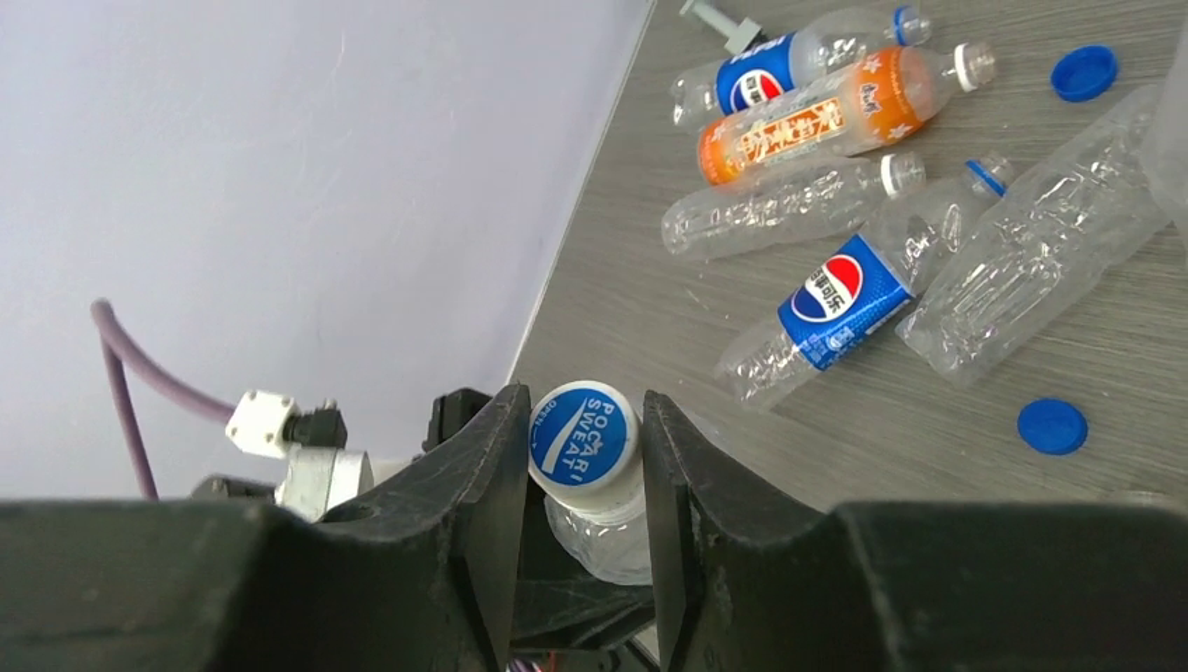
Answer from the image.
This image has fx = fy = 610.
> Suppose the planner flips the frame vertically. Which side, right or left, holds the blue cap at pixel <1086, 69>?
right
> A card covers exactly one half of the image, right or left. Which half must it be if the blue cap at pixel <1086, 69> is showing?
left
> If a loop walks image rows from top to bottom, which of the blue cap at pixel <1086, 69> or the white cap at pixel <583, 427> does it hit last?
the white cap
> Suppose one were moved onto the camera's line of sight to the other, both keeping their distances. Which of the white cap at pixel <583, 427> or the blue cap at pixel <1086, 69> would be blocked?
the blue cap
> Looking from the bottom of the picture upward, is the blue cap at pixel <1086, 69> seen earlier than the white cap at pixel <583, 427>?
no
